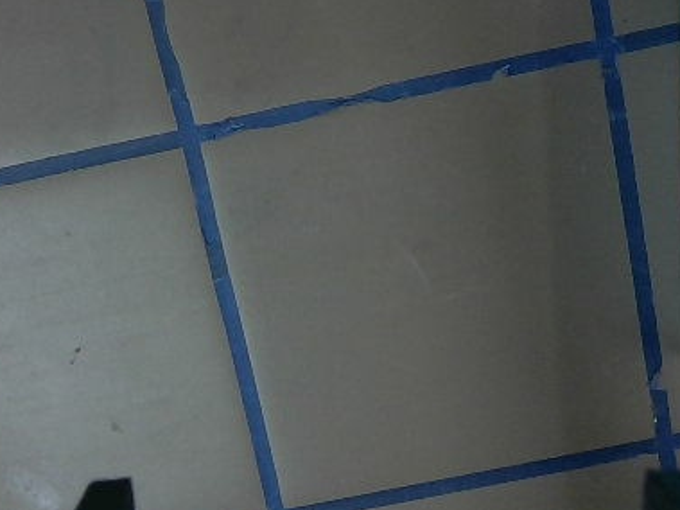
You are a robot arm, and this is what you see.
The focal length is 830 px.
[request] Can you measure the point at (209,115) to the point at (259,96), in centimetres?
[reply] I get 3.0 cm.
[request] How far off is the point at (426,498) from whoever took this picture, in centimetres?
[reply] About 52.2 cm from the camera.
[request] what is distance between the point at (458,430) and the point at (571,245)
In centimetres, please.
[reply] They're about 12.9 cm apart.
[request] The point at (259,96) is how far from the camera, in centimetres?
[reply] Roughly 46.0 cm from the viewpoint.
[request] Distance between the point at (148,140) and the point at (426,498) please
In centimetres, please.
[reply] Approximately 27.2 cm.
[request] Where along the depth axis is the point at (148,140), counting from the camera, in centimetres?
[reply] 46.5 cm or so.
[request] So how far away from us is the point at (571,245) in this picture, in centimetres?
[reply] It's roughly 48.4 cm from the lens.
[request] The point at (217,0) — depth, in centimetres?
[reply] It's about 44.6 cm away.
